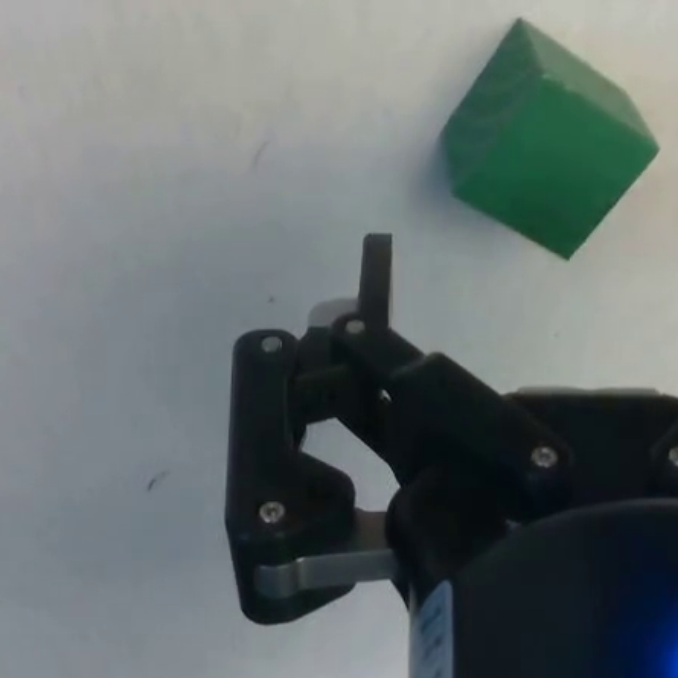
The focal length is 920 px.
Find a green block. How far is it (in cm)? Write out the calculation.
Location: (547, 140)
Edge pixels: (495, 217), (596, 72)
Span in pixels = √((596 − 495)² + (217 − 72)²) = 177 px
Actual span ≈ 6.1 cm
Distance from the camera = focal length × actual span ÷ span in pixels = 920 × 6.1 ÷ 177 = 31.7 cm
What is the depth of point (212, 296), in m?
0.380
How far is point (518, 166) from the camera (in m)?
0.299
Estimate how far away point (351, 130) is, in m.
0.340
